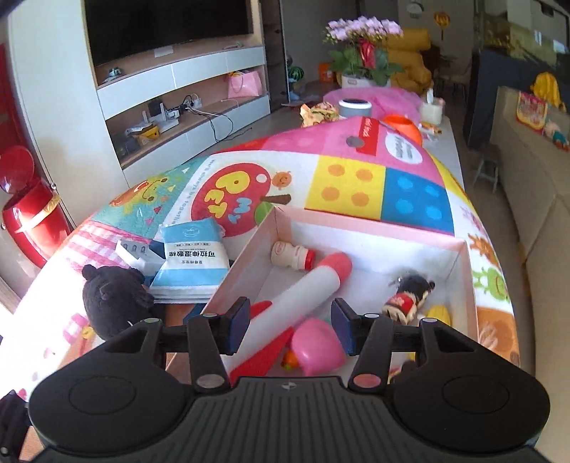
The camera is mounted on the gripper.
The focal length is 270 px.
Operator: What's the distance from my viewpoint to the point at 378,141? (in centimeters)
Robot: 39cm
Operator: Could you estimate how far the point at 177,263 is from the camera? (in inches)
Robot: 10in
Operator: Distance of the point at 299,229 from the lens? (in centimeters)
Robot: 27cm
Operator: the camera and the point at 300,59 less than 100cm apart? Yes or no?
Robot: no
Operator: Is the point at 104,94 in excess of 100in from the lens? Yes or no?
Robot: no
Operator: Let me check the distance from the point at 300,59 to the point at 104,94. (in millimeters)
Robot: 2858mm
